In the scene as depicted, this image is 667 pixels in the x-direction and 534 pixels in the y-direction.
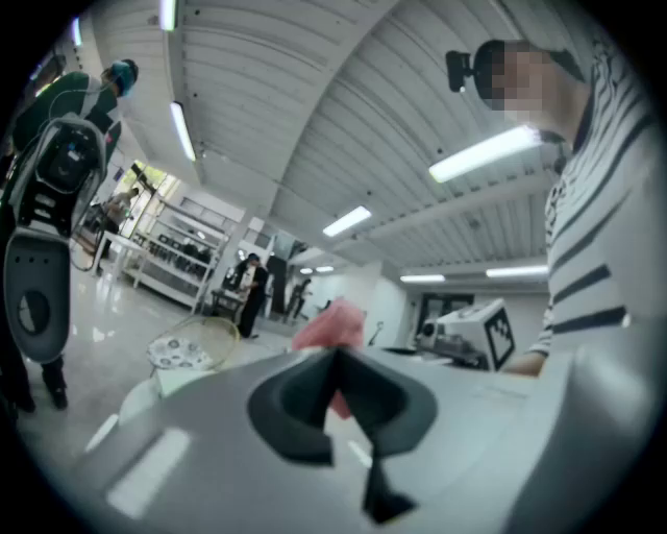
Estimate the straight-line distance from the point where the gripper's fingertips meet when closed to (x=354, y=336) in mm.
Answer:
24

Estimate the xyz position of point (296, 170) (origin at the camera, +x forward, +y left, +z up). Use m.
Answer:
(2.116, 0.581, 1.476)

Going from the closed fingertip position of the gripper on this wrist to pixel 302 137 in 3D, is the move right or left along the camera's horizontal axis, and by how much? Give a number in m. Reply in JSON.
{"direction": "left", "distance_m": 0.398}

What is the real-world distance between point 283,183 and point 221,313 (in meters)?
2.61

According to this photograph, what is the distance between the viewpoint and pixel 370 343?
10.406 ft

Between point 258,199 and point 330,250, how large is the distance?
6.972 feet

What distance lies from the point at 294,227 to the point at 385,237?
2.14 m

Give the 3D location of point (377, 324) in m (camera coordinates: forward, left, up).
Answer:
(3.284, -0.939, -1.248)

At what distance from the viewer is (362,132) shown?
4.432 ft

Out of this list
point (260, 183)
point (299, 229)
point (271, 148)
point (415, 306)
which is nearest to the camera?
point (271, 148)

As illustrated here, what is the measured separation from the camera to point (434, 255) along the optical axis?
119.26 inches

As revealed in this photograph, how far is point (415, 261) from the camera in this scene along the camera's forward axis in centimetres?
353.6

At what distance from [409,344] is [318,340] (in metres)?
5.32

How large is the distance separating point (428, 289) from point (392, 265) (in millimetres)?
1545

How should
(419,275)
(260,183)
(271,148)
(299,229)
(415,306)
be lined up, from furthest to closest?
(415,306) → (299,229) → (419,275) → (260,183) → (271,148)

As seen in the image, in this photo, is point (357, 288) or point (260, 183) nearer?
point (260, 183)

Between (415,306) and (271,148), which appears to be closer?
(271,148)

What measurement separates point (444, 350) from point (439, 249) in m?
3.34

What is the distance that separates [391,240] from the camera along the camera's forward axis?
3.07 m

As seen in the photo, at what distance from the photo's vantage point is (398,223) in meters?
2.41

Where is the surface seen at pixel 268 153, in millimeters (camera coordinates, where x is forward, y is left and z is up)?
(1880, 962, 1655)

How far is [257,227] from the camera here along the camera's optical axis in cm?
459.0

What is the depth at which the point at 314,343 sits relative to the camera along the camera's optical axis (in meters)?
0.12

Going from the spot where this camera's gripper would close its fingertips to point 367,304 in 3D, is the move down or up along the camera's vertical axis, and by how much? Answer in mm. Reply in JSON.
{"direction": "down", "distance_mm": 837}

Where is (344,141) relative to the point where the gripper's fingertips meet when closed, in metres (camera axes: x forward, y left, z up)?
(1.395, -0.099, 1.500)

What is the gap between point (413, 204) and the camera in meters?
2.06

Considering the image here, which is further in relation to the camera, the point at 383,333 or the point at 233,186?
the point at 383,333
